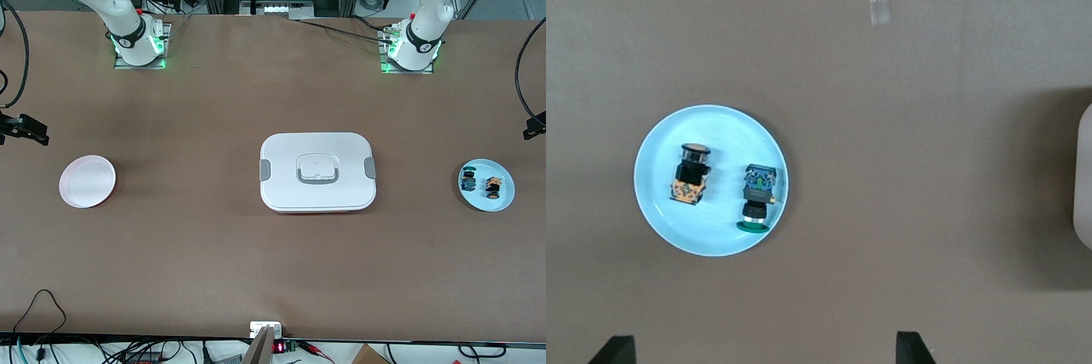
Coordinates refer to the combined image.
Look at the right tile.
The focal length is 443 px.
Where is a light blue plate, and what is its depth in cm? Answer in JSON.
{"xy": [713, 237], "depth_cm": 55.0}
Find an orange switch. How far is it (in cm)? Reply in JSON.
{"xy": [689, 176], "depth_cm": 51.0}
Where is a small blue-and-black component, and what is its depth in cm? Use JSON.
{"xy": [757, 197], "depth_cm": 51.2}
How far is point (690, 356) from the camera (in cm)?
58.8
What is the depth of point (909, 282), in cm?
56.1
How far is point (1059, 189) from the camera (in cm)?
53.4
